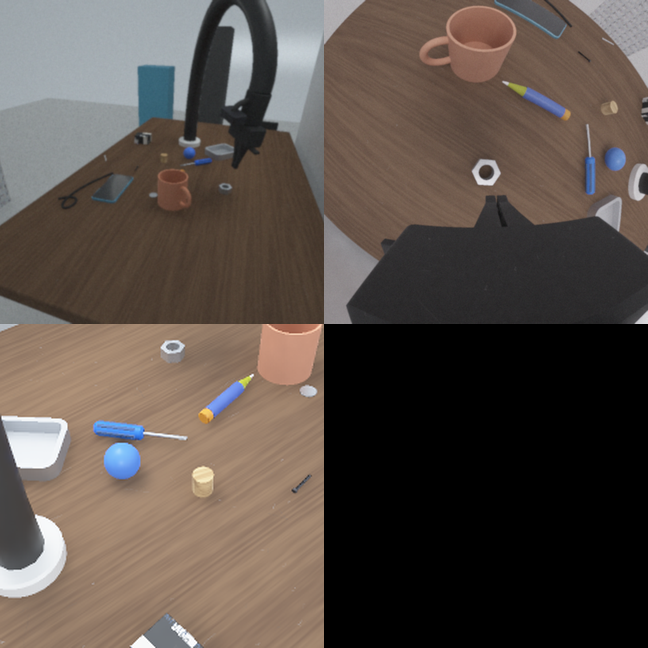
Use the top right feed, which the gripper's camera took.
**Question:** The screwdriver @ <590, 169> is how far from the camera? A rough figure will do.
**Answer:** 9 inches.

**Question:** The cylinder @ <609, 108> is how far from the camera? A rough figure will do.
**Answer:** 9 inches.

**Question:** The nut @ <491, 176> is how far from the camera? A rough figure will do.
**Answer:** 8 inches.

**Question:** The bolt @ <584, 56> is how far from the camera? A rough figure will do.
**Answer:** 9 inches.

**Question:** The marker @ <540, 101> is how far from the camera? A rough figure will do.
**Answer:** 8 inches.

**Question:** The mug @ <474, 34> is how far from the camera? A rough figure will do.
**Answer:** 7 inches.

